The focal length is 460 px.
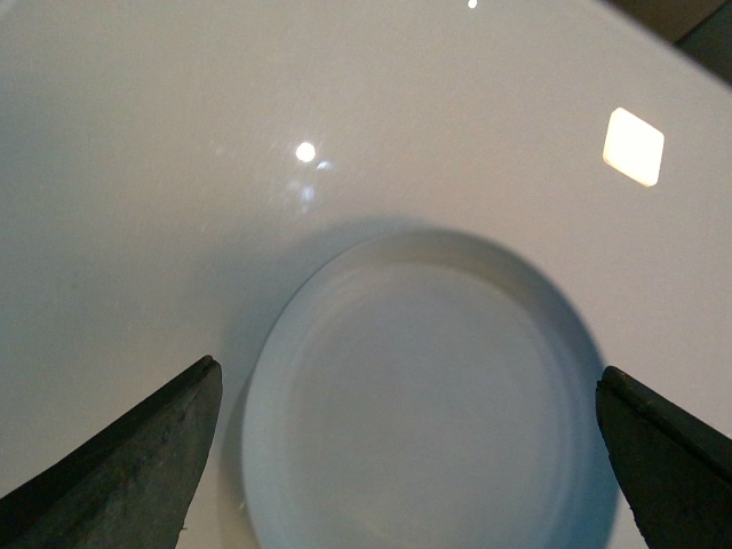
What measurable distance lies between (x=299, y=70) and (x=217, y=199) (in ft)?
0.344

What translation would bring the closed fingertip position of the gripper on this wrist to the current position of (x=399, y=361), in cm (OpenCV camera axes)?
(1.0, 2.2, 14.5)

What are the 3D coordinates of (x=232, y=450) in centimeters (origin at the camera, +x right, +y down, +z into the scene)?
(-6.2, 7.9, 21.2)

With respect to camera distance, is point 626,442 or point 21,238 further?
point 21,238

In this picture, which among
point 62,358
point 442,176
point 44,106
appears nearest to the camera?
point 62,358

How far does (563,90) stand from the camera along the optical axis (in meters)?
0.363

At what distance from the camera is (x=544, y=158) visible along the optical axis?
332 millimetres

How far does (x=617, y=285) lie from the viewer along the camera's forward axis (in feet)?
1.029

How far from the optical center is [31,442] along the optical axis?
0.193 m

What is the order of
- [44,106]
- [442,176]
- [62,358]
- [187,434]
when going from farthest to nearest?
[442,176]
[44,106]
[62,358]
[187,434]

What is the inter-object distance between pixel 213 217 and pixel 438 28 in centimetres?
22.6

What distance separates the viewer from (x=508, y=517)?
0.769 feet

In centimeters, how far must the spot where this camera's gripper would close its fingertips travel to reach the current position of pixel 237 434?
14.2

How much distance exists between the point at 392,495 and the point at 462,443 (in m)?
0.046

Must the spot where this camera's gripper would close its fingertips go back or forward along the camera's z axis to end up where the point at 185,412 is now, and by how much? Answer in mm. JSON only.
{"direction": "back", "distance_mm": 19}

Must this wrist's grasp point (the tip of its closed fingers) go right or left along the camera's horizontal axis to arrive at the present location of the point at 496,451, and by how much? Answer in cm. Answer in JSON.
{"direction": "right", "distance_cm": 6.2}

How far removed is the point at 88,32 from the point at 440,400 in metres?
0.280

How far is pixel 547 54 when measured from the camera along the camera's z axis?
0.370m

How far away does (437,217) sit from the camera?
283mm

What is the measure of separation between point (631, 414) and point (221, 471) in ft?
0.587

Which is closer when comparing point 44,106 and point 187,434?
point 187,434

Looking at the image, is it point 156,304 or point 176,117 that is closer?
point 156,304

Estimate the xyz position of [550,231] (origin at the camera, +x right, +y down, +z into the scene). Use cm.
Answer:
(12.6, -3.4, 31.0)

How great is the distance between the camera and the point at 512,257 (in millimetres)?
272

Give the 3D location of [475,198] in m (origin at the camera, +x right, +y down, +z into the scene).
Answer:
(0.072, -0.054, 0.298)

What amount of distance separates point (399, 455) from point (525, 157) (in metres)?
0.223

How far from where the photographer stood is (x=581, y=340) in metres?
0.271
